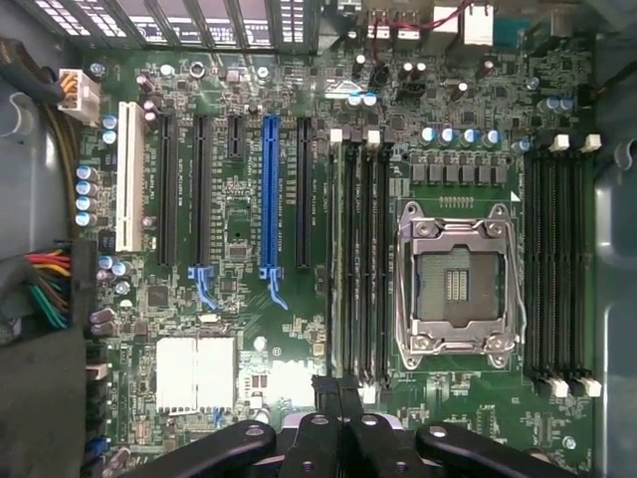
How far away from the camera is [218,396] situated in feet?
0.746

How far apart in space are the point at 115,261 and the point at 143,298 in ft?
0.089

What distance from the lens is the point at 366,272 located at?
24.0cm

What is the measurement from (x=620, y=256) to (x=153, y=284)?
11.09 inches

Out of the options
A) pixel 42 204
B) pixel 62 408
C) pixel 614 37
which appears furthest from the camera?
pixel 614 37

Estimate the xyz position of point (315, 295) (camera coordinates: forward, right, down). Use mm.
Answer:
(240, -2, 31)

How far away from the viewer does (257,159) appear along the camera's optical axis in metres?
0.240

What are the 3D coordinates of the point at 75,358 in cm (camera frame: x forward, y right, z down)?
(20.1, -12.6, 6.0)

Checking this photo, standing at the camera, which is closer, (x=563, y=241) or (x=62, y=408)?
(x=62, y=408)

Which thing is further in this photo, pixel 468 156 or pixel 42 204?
pixel 468 156

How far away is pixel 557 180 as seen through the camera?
24.5cm

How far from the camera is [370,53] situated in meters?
0.243

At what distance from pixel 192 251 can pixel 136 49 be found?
129 millimetres

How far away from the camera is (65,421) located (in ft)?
0.632

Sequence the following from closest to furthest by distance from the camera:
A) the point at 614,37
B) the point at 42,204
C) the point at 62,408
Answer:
the point at 62,408, the point at 42,204, the point at 614,37

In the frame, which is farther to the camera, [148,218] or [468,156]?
[468,156]

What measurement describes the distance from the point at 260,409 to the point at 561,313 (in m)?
0.196

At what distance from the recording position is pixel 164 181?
23.5 centimetres

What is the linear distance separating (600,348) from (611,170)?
11.1cm

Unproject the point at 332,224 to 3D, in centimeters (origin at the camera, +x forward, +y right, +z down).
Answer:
(22.7, 0.9, -1.1)

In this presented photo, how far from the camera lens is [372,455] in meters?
0.082

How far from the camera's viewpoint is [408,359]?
24.1 cm

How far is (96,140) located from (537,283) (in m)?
0.286
